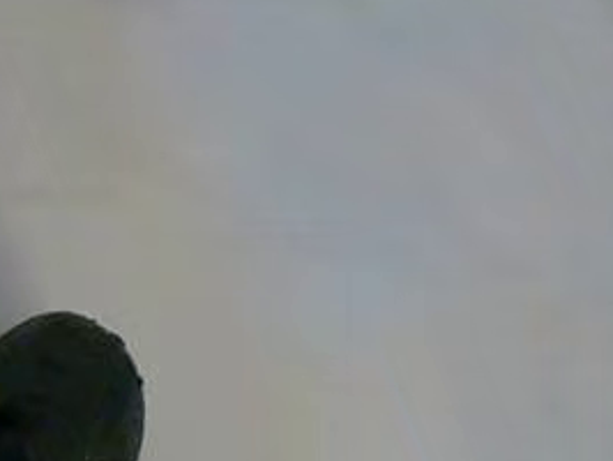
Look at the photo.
Operator: Quick one: depth of pixel (97, 51) (centimetres)?
Robot: 29.9
Operator: From the camera, how far is pixel (422, 10) (centimetres)?
Robot: 37.9
Operator: So how far away from us is pixel (409, 137) in this picture (centimetres)?
Robot: 32.5
Operator: How much farther away does pixel (1, 100) sit than pixel (132, 429) (centimetres)?
Robot: 17.2
Operator: Pixel (468, 206) — depth (centimetres)?
Robot: 31.2
Operator: Straight-line distance, pixel (429, 323) to pixel (132, 429) (centimetres)?
Robot: 18.1
